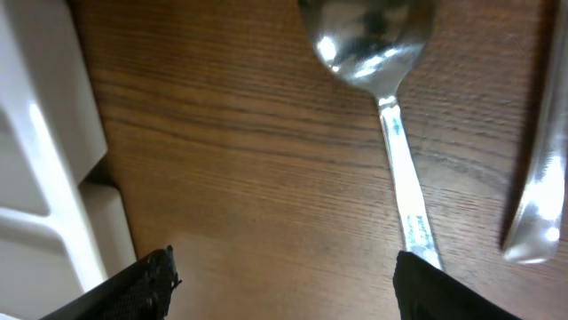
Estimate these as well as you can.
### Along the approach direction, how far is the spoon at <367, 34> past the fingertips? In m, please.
roughly 0.041 meters

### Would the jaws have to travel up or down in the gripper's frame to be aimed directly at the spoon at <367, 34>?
up

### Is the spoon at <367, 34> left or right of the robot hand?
right

